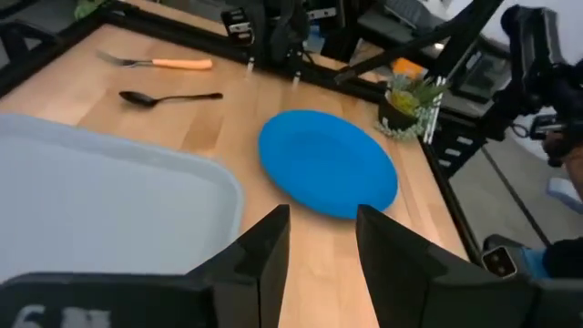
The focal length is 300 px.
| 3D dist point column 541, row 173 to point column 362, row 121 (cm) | 339.0 |
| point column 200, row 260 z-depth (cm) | 33.6 |
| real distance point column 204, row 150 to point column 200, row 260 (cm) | 18.0 |
